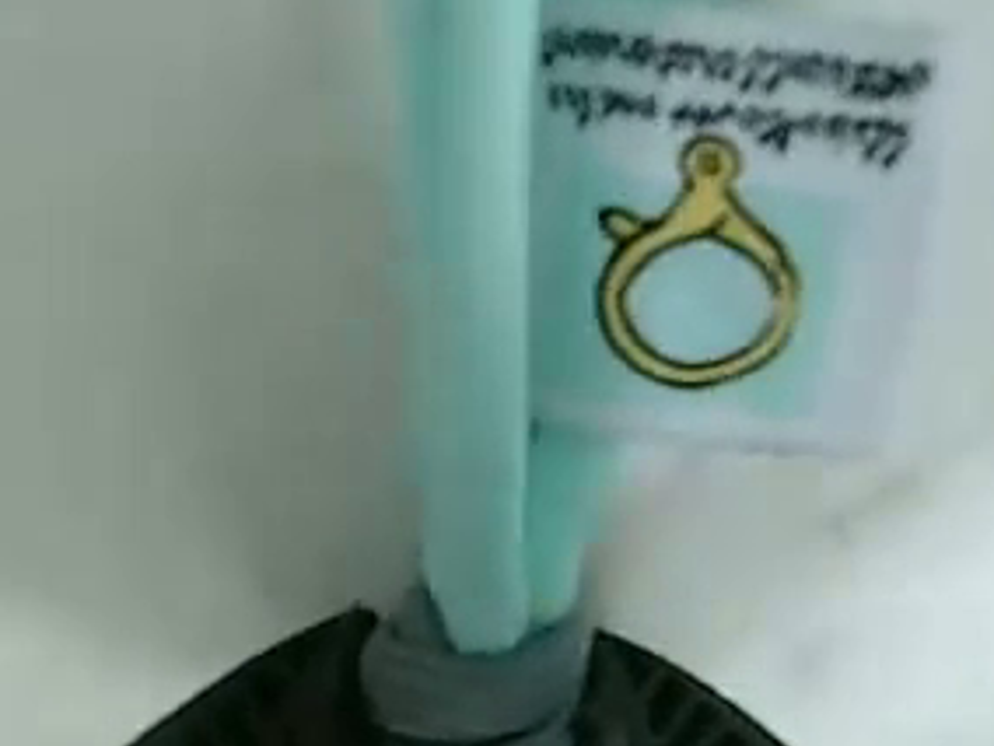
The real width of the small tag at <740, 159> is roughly 3.2 centimetres.
